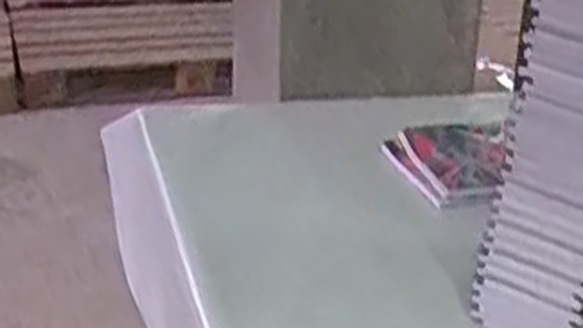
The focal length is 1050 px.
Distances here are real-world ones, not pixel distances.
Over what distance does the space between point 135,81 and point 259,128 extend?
5.385 ft

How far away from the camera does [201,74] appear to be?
2734 mm

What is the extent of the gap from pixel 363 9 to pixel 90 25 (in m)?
1.29

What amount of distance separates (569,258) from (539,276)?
0.105 feet

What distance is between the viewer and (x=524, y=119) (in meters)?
0.69

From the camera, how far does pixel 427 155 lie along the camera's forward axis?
1044 mm

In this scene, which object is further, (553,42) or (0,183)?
(0,183)

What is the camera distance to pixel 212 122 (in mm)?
1019

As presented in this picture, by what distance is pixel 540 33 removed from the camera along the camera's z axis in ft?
2.20

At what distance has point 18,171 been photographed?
2197mm

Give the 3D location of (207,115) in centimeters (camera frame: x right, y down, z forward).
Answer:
(-8.2, -4.7, 103.1)

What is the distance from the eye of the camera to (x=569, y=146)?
678mm

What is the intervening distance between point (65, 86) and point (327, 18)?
142.0 centimetres

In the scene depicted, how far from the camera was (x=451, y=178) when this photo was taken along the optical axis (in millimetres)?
957

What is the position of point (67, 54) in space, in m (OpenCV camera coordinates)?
(-0.502, -0.246, 2.404)

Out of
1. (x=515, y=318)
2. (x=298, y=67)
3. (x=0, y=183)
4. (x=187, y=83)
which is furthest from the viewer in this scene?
(x=187, y=83)

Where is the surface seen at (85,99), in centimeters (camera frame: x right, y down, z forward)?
(-50.5, -15.9, 262.9)

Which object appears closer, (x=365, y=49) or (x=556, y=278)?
(x=556, y=278)

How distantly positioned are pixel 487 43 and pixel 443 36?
58 mm

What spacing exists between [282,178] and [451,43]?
368mm

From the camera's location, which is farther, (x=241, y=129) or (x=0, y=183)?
(x=0, y=183)

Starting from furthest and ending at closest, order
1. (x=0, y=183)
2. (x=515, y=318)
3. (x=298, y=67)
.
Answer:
(x=0, y=183)
(x=298, y=67)
(x=515, y=318)

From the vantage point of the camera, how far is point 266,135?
0.99 meters
